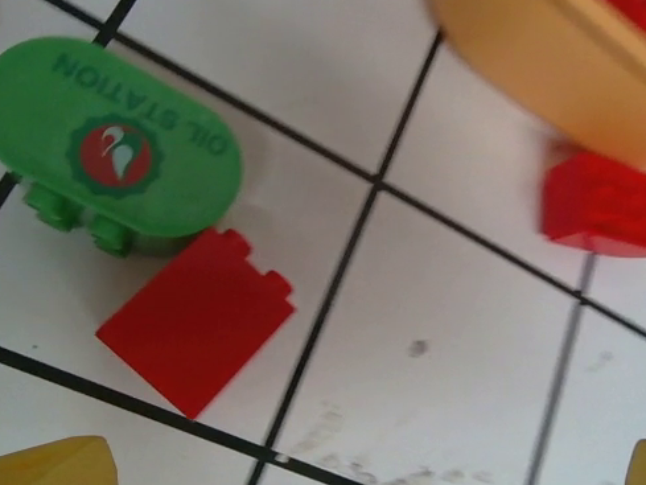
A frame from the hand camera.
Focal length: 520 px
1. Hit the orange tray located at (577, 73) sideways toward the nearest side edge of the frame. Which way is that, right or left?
right
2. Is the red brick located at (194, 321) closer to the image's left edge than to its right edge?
yes
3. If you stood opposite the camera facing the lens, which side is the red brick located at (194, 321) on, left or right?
right
